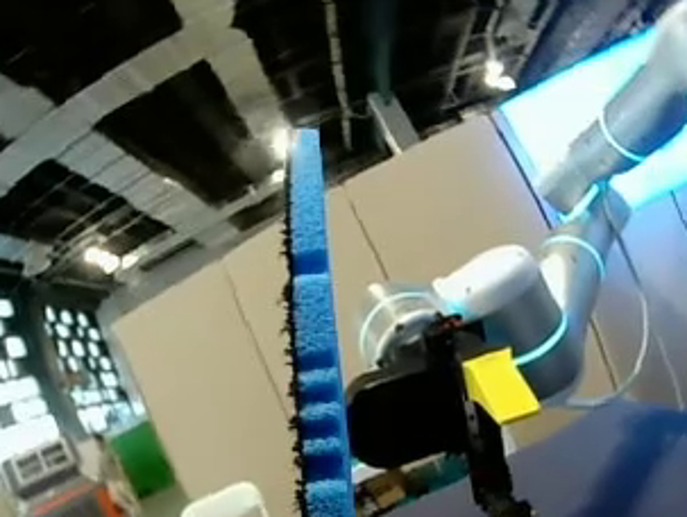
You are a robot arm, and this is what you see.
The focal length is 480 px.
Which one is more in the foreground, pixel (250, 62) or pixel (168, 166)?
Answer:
It looks like pixel (250, 62) is nearer.
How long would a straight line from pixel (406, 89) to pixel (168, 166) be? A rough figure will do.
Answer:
I get 13 feet.
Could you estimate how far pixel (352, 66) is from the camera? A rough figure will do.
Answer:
Somewhere near 23 feet.
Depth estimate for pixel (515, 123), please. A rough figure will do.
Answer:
The camera is 7 feet from pixel (515, 123).
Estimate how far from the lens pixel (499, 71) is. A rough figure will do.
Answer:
Roughly 25 feet.
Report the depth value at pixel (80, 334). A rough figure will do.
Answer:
Somewhere near 26 feet.
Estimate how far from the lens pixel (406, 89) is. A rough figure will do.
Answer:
Approximately 25 feet.
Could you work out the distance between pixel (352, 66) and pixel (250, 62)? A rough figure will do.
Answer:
Approximately 5 feet.
